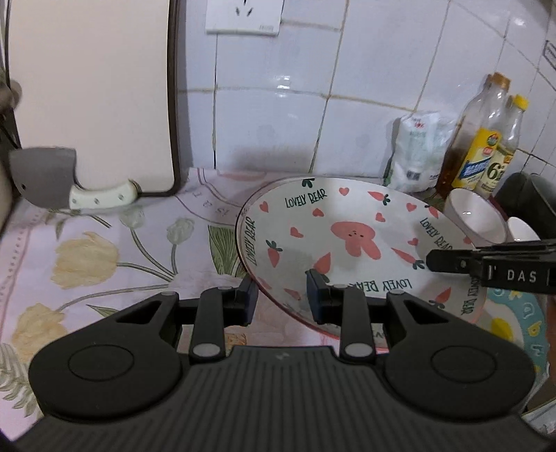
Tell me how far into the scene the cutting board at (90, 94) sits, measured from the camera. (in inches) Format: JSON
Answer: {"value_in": 8.8}
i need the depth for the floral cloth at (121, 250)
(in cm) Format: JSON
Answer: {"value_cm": 25.8}
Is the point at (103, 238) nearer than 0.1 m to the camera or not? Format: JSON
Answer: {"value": false}
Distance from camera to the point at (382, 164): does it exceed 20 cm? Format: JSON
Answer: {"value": true}
